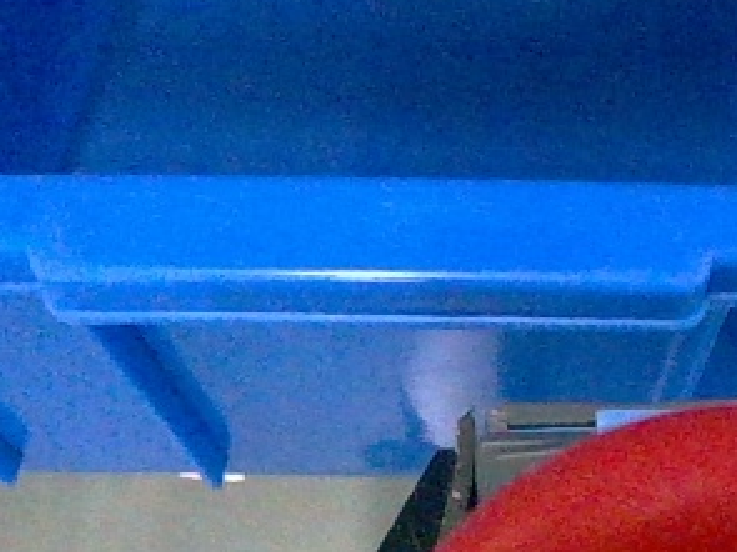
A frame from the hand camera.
which of the point at column 413, row 41 and the point at column 173, row 228 does the camera see from farther away
the point at column 413, row 41
What's the depth to the deep blue container at column 463, row 243?
7.1 inches
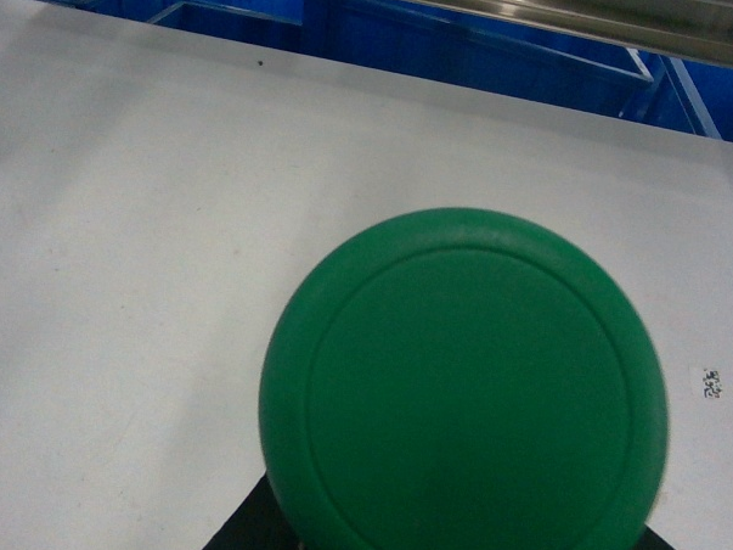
which of the point at column 27, row 211 and the green button at column 464, row 394 does the camera see from farther away
the point at column 27, row 211
What's the depth to the point at column 586, row 201?
14.2 inches
